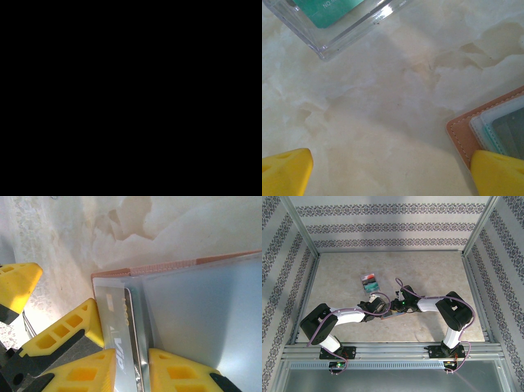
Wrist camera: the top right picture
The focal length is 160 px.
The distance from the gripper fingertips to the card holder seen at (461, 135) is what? 4.6 cm.
